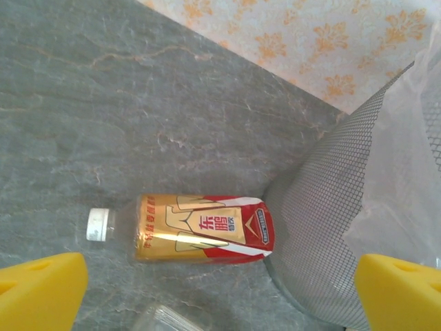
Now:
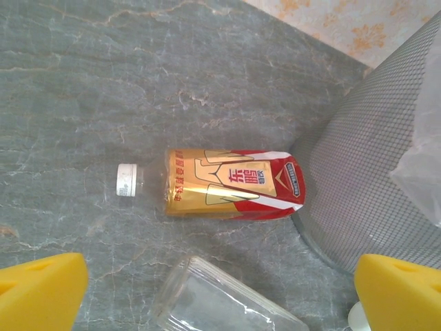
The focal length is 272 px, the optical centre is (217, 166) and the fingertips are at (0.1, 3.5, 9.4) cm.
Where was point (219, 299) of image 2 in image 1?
out of view
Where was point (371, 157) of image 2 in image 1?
[337, 207]
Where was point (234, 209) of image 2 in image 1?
[204, 256]
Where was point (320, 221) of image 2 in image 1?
[290, 266]
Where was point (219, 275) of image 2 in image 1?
[185, 325]
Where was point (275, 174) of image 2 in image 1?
[246, 220]
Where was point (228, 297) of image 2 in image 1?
out of view
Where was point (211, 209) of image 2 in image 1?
[181, 255]
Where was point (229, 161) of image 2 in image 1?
[201, 207]
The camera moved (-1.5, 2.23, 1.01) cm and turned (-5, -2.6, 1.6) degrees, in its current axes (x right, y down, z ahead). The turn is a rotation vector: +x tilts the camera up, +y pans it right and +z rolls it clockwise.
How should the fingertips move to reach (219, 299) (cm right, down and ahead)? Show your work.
In image 1: out of view, so can't triangulate
Depth: about 23.8 cm
Right of the camera: about 0.2 cm
Down from the camera: about 11.8 cm
From the fingertips = (right, down, depth) - fingertips = (0.2, 11.8, 23.8) - (0.1, 3.5, 9.4) = (0.1, 8.3, 14.4) cm
Between the fingers? no
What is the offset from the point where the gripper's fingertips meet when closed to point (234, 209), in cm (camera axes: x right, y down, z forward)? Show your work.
In image 1: (204, 256)
Lens distortion: small
With the camera's turn undone = (204, 256) rotated by (5, 2.6, -1.6) degrees = (219, 230)
Shift in y = 230 - 209 = 21 px
Pixels from centre = 230 - 166 = 64 px
Depth = (focal length * move down - pixels from centre * move ahead) / shift = (272 * 2.23 - 64 * 1.01) / 21 = (606.56 - 64.64) / 21 = 541.92 / 21 = 25.8 cm
Right of the camera = (x - centre x) * depth / focal length = (234 - 217) * 25.8 / 272 = 1.6 cm
Down from the camera = (y - centre y) * depth / focal length = (209 - 166) * 25.8 / 272 = 4.1 cm
From the fingertips = (right, down, depth) - fingertips = (1.6, 4.1, 25.8) - (0.1, 3.5, 9.4) = (1.5, 0.6, 16.4) cm
Between the fingers? no
